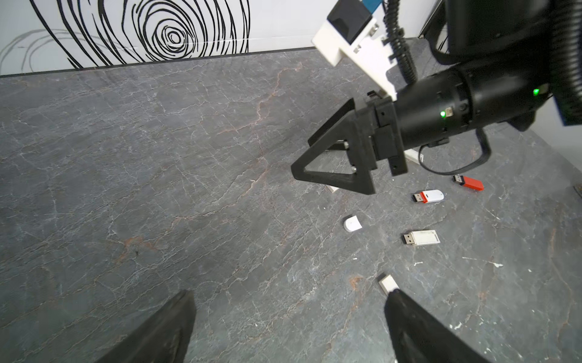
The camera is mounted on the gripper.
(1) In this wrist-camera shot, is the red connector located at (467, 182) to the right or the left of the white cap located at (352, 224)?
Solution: Right.
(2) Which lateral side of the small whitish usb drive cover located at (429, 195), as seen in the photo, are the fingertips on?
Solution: Left.
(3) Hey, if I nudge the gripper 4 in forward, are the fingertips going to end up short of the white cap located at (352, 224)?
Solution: Yes.
